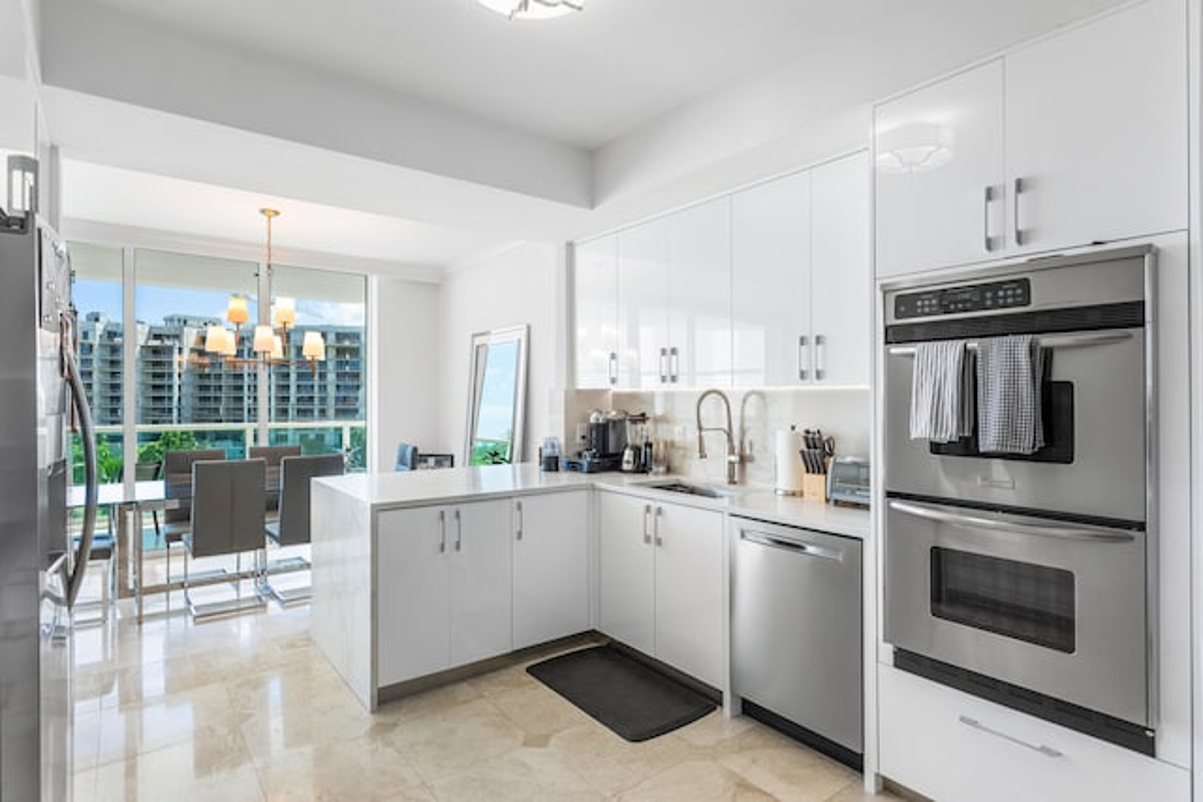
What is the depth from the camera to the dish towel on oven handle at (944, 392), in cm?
195.7
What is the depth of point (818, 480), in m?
2.893
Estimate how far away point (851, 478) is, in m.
2.744
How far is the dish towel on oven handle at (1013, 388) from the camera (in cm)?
180.7
